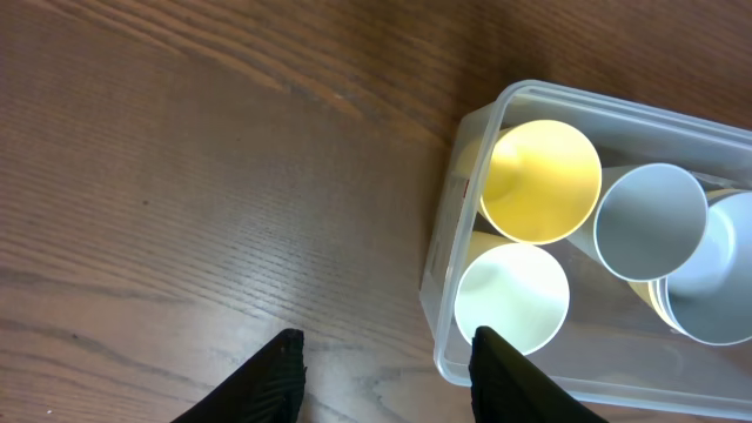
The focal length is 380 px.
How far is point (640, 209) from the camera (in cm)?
27.8
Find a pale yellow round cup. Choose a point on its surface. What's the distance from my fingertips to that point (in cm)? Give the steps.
Where the fingertips would meet: at (375, 347), depth ≈ 9.5 cm
Pale yellow round cup: at (538, 199), depth ≈ 27.5 cm
Forward = object depth - fingertip depth = 27.5 - 9.5 = 18.0 cm
Right of the fingertips ≈ 11.6 cm
Down from the fingertips ≈ -4.3 cm
Total distance = √(forward² + right² + down²) = √(18.0² + 11.6² + (-4.3)²) = 21.8 cm
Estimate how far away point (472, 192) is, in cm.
21.9
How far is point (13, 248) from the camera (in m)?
0.282
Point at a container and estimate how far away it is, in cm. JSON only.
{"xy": [623, 362], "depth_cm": 36.3}
